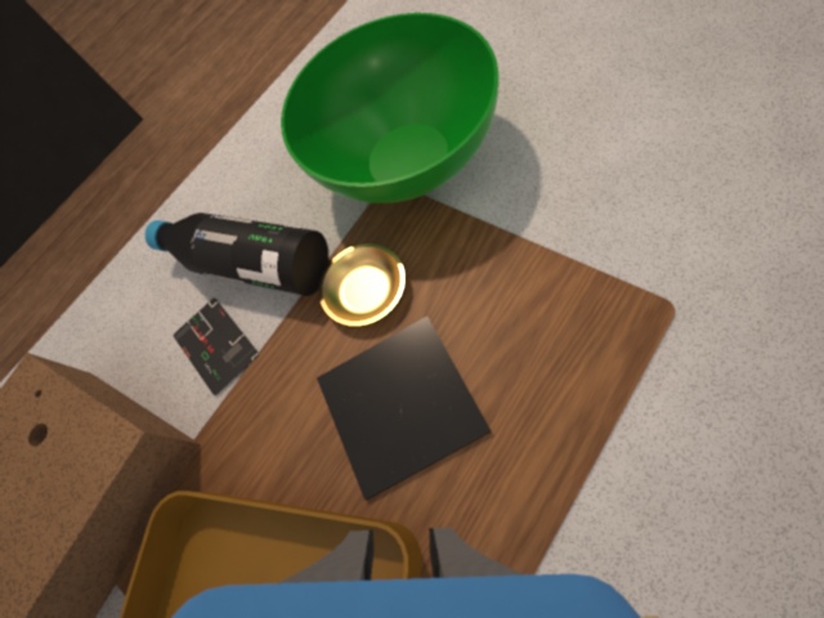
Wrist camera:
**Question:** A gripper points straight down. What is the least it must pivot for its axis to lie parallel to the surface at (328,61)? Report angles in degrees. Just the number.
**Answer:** 9

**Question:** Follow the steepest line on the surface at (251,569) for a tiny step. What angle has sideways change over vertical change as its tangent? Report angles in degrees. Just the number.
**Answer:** 90

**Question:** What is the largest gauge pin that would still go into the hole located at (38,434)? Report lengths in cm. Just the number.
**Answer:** 1.8

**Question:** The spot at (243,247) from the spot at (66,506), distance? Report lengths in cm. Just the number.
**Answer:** 23.0

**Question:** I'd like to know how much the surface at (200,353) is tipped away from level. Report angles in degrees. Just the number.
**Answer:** 0

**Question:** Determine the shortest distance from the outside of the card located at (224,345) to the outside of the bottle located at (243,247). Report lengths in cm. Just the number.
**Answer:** 2.2

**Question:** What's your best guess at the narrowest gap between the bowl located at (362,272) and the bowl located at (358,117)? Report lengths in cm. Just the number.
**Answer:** 3.7

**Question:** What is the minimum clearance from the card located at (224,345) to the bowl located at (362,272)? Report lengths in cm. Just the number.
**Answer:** 7.5

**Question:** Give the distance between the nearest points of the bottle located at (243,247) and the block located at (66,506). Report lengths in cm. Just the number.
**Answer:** 12.8

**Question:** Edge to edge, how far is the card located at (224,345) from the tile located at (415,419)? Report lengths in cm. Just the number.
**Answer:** 6.6

